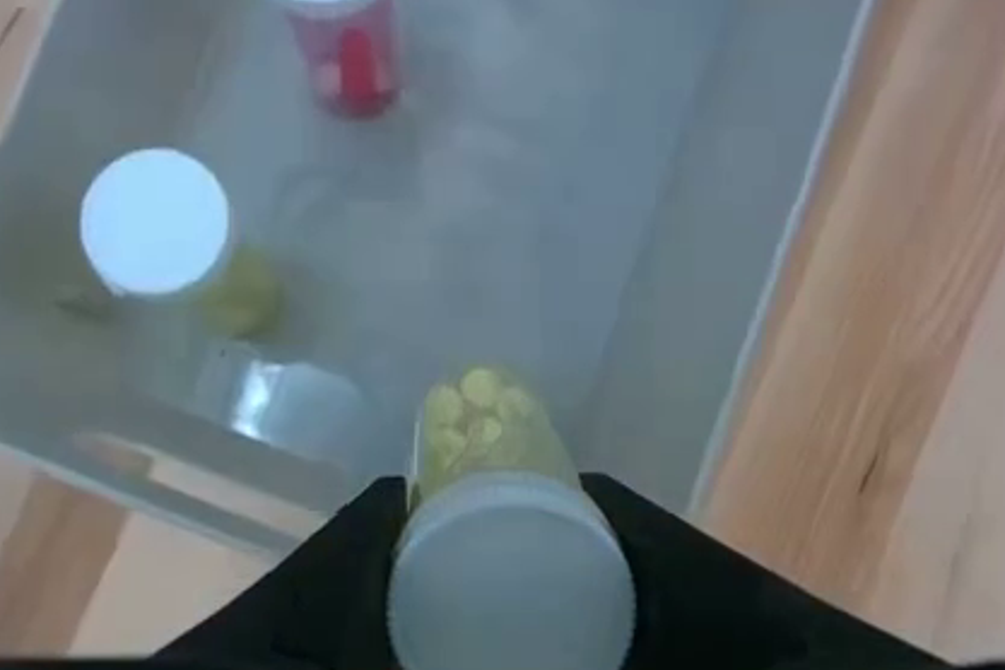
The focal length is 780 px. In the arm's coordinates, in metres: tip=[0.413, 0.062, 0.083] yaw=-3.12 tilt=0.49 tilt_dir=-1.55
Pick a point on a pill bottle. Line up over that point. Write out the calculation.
Pill bottle: pixel (488, 427)
Going straight down, the gripper lands at: (502, 514)
Gap right in the image ≈ -0.003 m
Gap up in the image ≈ 0.012 m
Image right, in the arm's axes = (cos(yaw), sin(yaw)) = (cos(-3.12), sin(-3.12)) = (-1.000, -0.022)
Image up, in the arm's axes = (-sin(yaw), cos(yaw)) = (0.022, -1.000)
Move = gap right × image right + gap up × image up = -0.003 × (-1.000, -0.022) + 0.012 × (0.022, -1.000) = (0.003, -0.012) m
New position = tip + move = (0.413, 0.062) + (0.003, -0.012) = (0.416, 0.050) m
Length of the move = √(0.003² + (-0.012)²) = 0.012 m
Lined up before the move (within 0.02 m)? 0.012 < 0.02, so yes
